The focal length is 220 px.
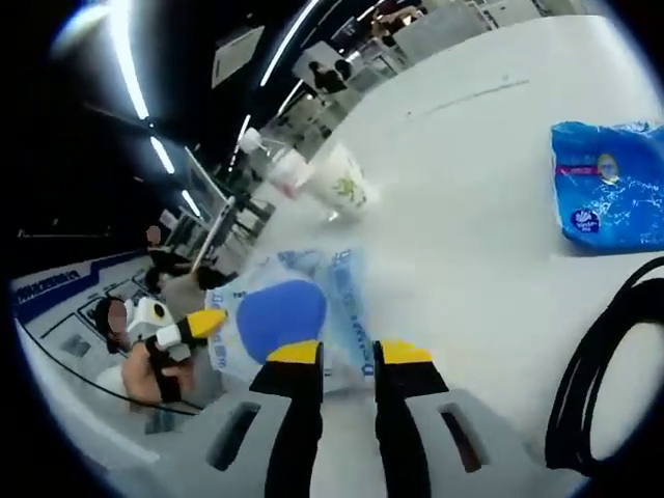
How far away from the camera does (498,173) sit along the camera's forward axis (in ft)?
0.47

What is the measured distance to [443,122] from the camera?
25.1 centimetres

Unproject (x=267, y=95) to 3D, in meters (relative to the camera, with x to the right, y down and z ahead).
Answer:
(-1.842, -3.444, 4.120)

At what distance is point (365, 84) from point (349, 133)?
2.42 m

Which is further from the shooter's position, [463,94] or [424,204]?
[463,94]

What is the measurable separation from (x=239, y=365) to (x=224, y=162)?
5435 mm

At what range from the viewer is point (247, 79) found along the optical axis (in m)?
3.22

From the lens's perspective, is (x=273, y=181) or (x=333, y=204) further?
(x=273, y=181)

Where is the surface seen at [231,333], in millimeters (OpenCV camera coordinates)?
(-123, 100, 200)

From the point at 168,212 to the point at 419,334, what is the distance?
4.95m

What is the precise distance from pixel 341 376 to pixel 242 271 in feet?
1.86

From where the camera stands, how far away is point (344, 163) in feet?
0.75

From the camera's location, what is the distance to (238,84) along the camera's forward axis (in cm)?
312.9

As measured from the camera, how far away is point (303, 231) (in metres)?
0.39

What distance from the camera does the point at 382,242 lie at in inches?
8.28

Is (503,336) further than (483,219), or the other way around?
(483,219)

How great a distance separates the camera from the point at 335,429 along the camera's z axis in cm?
11.8
